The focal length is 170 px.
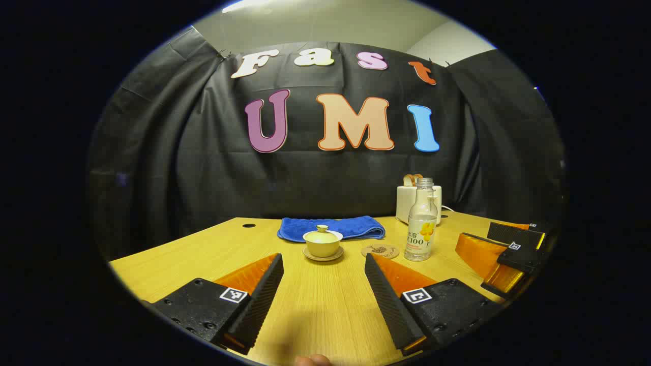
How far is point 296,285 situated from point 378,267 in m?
0.172

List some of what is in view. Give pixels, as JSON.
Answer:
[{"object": "folded blue towel", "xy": [330, 227]}]

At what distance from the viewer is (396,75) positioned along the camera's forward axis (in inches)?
26.33

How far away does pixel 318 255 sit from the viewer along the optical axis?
0.303 metres

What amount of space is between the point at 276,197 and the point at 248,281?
0.628 meters

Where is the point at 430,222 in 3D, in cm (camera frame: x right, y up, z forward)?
(20.2, -7.7, 25.6)

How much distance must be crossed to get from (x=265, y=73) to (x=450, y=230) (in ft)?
3.948

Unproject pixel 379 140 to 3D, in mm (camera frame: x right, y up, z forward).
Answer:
(249, 242, 673)

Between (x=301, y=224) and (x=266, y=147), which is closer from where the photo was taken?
(x=301, y=224)

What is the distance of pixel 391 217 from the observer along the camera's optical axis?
0.685 m

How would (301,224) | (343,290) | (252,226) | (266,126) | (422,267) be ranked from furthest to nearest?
(266,126)
(252,226)
(301,224)
(422,267)
(343,290)

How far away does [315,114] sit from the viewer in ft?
2.182

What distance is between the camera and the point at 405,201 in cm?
55.7

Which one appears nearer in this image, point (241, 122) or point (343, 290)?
point (343, 290)

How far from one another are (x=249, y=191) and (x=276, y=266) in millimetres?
646

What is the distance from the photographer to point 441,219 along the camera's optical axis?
552 mm

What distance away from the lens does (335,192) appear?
27.29 inches

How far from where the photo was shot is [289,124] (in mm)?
665
